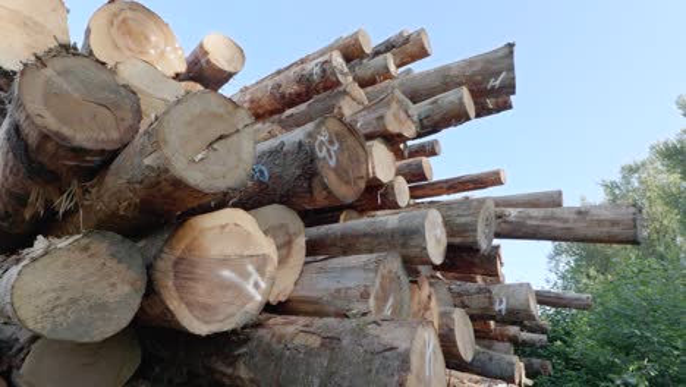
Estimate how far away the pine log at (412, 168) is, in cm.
489.8
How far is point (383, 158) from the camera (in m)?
3.32
